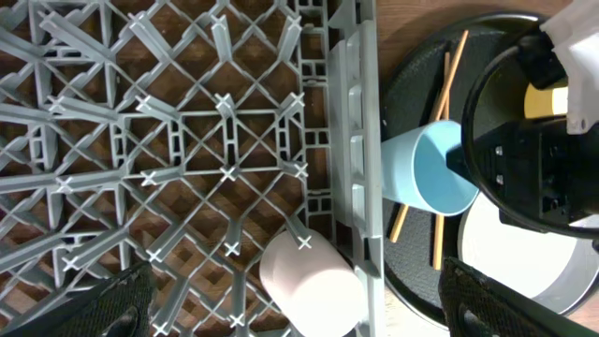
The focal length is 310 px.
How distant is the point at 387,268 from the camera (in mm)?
331

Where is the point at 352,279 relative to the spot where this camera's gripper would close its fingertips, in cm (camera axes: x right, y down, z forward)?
(4.0, 4.9, 13.1)

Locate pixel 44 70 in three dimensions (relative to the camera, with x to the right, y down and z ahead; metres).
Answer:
(-0.225, -0.086, 0.265)

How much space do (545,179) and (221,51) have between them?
251mm

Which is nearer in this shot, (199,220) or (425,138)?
(425,138)

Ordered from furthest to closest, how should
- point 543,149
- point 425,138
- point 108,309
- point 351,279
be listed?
point 425,138 → point 351,279 → point 543,149 → point 108,309

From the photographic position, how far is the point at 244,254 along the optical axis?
12.16 inches

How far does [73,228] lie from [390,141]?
30.4 centimetres

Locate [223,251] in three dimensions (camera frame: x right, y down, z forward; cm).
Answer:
(-7.8, 8.3, 30.6)

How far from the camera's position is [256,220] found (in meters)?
0.309

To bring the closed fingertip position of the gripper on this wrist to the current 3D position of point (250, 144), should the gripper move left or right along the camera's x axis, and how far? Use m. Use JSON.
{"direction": "left", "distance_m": 0.048}

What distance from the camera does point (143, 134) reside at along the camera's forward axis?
28.5 centimetres

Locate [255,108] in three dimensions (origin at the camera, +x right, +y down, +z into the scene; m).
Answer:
(-0.044, -0.060, 0.299)

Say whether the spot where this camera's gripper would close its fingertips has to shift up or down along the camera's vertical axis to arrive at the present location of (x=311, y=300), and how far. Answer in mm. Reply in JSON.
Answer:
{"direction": "down", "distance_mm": 60}

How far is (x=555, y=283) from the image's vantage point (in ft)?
1.216

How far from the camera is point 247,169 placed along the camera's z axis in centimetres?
29.4

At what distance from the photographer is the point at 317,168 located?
1.034 ft

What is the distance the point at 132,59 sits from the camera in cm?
28.0

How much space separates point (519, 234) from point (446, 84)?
203 mm

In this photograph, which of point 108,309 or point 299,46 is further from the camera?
point 299,46

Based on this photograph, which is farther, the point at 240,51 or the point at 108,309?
the point at 240,51

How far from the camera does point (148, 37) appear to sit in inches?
8.91

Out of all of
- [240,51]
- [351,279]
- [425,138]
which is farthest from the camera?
[240,51]

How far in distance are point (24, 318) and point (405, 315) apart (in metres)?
0.365

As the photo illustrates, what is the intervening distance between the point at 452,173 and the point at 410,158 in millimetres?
57

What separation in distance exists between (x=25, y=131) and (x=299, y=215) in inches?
10.30

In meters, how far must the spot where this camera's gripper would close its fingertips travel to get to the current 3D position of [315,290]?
0.135
